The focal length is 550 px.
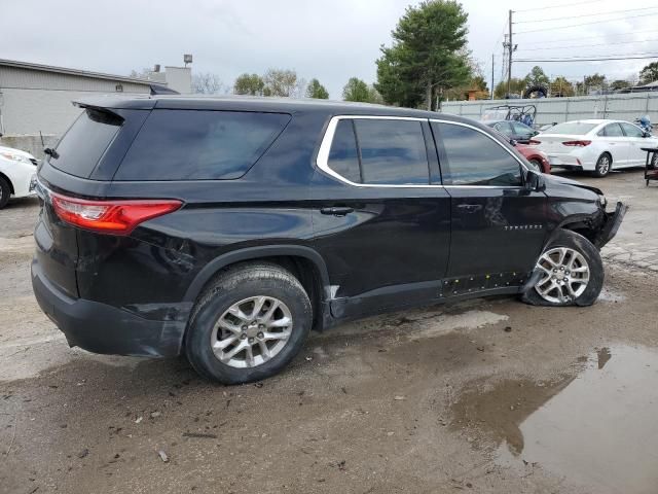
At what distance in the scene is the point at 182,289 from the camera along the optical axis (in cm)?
315

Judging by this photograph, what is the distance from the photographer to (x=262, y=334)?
11.5 ft

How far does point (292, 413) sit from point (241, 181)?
1400 millimetres

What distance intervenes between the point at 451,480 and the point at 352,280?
1460mm

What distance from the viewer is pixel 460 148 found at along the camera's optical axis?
4203 mm

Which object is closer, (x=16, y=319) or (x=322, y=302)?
(x=322, y=302)

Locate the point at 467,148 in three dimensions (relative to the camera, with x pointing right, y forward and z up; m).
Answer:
(1.06, 4.25, 0.76)

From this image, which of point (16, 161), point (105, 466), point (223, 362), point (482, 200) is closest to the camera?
point (105, 466)

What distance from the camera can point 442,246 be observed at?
13.4 ft

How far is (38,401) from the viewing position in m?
3.36

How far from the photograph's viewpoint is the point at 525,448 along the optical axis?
2949mm

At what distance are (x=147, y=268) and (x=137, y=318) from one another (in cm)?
30

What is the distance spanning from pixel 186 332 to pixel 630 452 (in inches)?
99.9

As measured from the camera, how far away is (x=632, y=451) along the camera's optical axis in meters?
2.93

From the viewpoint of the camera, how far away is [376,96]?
166 ft

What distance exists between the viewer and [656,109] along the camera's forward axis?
3181 cm

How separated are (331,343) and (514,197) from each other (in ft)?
6.09

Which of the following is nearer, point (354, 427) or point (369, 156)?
point (354, 427)

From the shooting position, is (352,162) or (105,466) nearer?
(105,466)

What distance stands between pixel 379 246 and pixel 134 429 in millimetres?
1893

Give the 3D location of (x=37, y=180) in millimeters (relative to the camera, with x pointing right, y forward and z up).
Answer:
(-1918, 3631, 436)

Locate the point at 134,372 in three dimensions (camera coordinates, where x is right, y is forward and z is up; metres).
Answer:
(-1.32, 3.75, -0.85)

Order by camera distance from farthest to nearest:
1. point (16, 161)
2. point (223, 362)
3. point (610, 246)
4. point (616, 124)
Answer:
point (616, 124), point (16, 161), point (610, 246), point (223, 362)
